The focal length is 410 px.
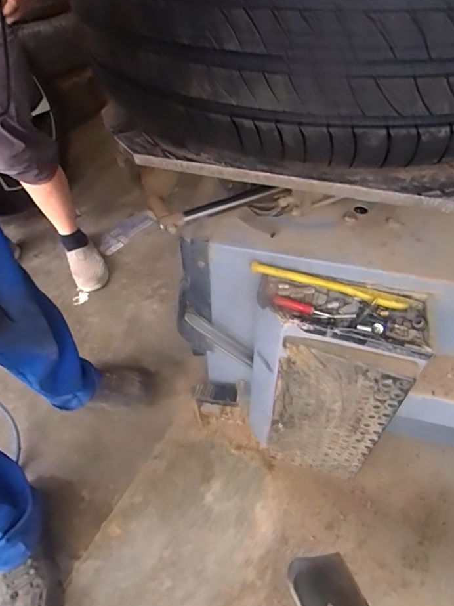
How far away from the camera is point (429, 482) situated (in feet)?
2.845

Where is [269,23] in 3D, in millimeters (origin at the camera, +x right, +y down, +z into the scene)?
(31, -200, 292)

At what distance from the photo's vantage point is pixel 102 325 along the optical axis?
1.172m

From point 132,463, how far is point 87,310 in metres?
0.497

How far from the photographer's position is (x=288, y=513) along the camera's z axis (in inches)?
32.80

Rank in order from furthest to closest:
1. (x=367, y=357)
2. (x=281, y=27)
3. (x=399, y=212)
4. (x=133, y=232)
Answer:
1. (x=133, y=232)
2. (x=399, y=212)
3. (x=367, y=357)
4. (x=281, y=27)

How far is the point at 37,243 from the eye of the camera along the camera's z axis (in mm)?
1420

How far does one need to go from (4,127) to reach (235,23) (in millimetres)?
810

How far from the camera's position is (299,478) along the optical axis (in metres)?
0.883

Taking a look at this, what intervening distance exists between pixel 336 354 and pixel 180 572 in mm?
537

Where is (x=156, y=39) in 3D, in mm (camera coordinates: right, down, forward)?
(-58, -217, 336)

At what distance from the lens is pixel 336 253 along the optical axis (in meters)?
0.624

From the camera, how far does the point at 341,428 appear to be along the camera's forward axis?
2.244ft

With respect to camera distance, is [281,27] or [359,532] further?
[359,532]

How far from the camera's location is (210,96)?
348 mm

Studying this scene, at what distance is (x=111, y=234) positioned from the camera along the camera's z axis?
144.5 cm

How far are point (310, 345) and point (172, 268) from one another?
0.830m

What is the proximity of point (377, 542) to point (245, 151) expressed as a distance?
785 mm

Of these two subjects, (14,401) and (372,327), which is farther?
(14,401)

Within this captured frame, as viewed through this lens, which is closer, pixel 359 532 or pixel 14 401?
pixel 359 532

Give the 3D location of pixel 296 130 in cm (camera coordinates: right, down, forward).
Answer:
(5.8, -14.4, 34.0)

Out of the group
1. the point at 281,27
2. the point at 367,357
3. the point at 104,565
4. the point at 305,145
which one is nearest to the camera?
the point at 281,27

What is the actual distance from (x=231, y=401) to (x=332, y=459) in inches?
9.06
